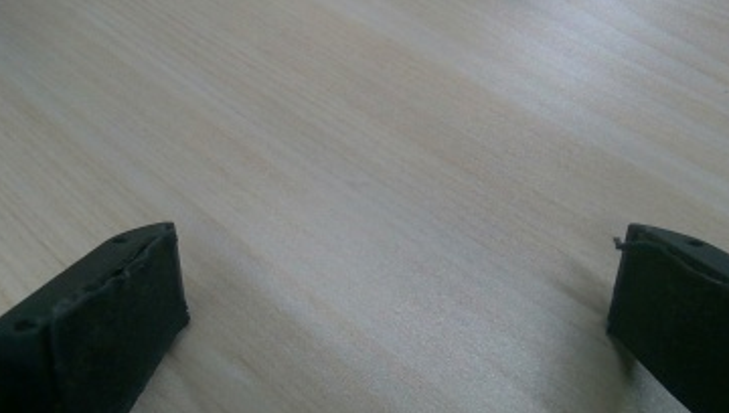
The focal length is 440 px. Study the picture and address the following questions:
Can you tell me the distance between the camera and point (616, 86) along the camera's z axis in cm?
12.9

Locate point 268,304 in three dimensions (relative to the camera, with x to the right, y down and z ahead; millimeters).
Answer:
(-22, 22, 98)

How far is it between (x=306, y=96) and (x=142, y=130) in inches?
1.80

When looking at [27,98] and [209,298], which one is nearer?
[209,298]

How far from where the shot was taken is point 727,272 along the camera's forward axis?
0.06 meters

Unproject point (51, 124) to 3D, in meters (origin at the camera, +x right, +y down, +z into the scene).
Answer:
(-0.086, -0.023, 0.118)

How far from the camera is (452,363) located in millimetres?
94

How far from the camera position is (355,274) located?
102mm

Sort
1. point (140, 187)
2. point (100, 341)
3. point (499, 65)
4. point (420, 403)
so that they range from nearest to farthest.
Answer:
1. point (100, 341)
2. point (420, 403)
3. point (140, 187)
4. point (499, 65)

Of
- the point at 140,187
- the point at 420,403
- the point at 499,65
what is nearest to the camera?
the point at 420,403

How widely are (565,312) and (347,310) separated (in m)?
0.05

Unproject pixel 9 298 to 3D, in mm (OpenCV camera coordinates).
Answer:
(-80, 21, 96)

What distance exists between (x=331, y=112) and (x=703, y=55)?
115 millimetres

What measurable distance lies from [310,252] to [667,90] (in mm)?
113

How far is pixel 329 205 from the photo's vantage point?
0.11m

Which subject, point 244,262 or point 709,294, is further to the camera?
point 244,262

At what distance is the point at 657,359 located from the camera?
0.240 ft

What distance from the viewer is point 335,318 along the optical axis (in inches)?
3.83

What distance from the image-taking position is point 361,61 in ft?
0.43

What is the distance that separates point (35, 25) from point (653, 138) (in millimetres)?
187

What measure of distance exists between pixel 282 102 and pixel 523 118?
67mm

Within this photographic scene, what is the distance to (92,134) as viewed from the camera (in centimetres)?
11.7

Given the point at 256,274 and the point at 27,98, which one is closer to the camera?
the point at 256,274
